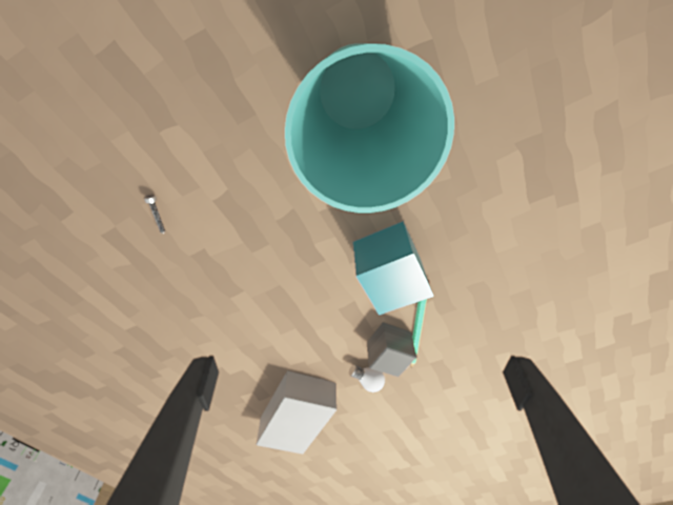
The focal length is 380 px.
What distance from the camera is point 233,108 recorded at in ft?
0.91

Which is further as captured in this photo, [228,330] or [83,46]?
[228,330]

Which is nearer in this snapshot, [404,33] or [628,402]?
[404,33]

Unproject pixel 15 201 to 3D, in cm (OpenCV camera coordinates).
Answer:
(-27.4, -4.3, 32.1)

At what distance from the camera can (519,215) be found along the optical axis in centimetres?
33.7

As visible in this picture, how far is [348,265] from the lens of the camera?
36.8cm

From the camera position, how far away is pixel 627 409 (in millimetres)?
528

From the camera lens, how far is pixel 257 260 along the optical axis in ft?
1.19

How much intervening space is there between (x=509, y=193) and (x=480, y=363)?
23.4cm

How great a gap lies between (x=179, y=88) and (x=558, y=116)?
282mm

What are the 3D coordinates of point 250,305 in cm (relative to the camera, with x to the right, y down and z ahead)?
(-9.1, 5.6, 39.7)

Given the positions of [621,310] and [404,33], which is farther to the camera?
[621,310]

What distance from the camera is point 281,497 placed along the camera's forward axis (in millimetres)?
681

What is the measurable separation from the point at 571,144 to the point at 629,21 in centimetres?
8.4

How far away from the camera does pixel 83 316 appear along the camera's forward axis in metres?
0.40

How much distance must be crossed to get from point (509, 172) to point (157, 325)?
1.260ft

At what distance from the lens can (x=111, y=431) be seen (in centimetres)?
54.0
